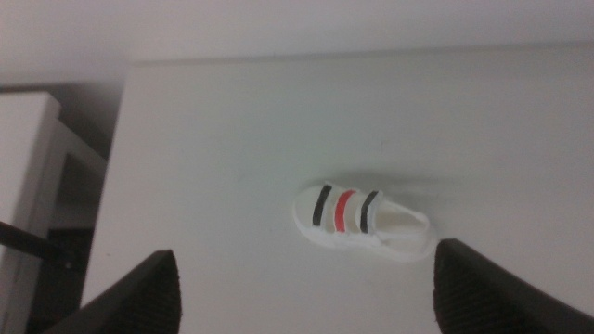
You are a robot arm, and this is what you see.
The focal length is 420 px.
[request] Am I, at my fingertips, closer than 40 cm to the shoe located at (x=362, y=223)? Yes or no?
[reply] Yes
